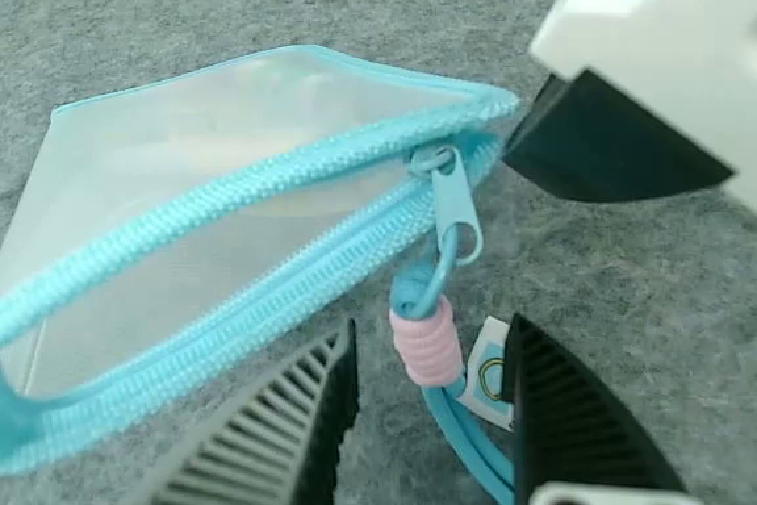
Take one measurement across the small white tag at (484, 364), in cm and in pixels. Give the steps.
True span ≈ 3.3 cm
Edges: (484, 322), (484, 418)
Span in pixels = 418 - 322 = 96 px
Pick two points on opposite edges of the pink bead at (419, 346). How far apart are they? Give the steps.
True span ≈ 1.4 cm
Edges: (398, 351), (457, 338)
Span in pixels = sqrt((457 - 398)^2 + (351 - 338)^2) = 60 px
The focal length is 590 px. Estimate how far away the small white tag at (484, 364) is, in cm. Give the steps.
Distance = focal length * true span / span in pixels = 590 * 3.3 / 96 = 20.3 cm
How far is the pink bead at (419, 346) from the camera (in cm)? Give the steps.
Distance = focal length * true span / span in pixels = 590 * 1.4 / 60 = 13.8 cm
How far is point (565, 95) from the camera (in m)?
0.081
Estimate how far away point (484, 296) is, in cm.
21.6
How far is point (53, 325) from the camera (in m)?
0.223
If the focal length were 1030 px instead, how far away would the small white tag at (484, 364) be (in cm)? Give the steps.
Distance = focal length * true span / span in pixels = 1030 * 3.3 / 96 = 35.4 cm
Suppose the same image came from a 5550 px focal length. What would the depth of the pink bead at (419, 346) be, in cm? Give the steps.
Distance = focal length * true span / span in pixels = 5550 * 1.4 / 60 = 129.5 cm
